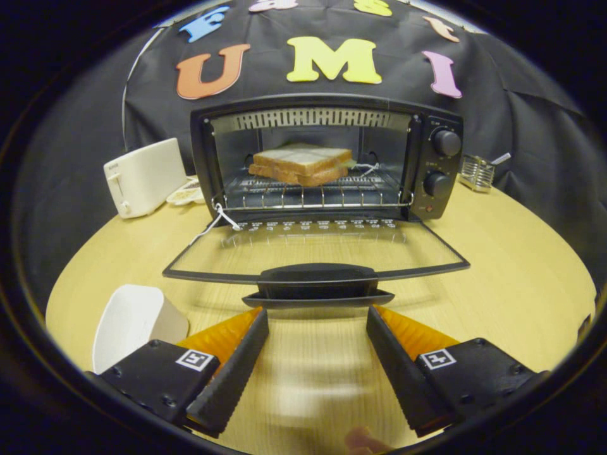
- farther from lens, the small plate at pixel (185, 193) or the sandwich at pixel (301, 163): The small plate.
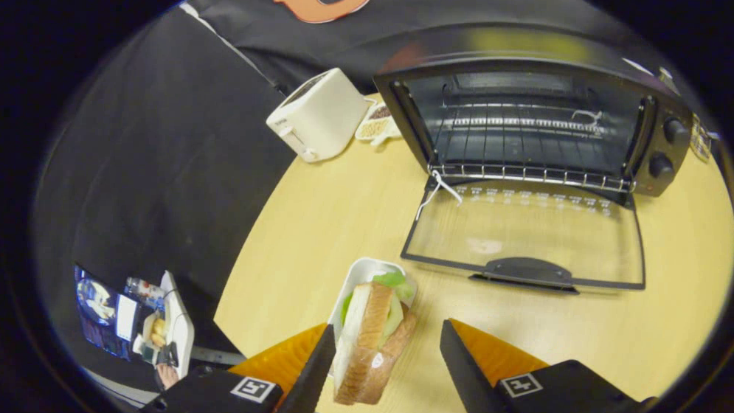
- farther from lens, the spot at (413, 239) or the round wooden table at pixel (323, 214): The round wooden table at pixel (323, 214).
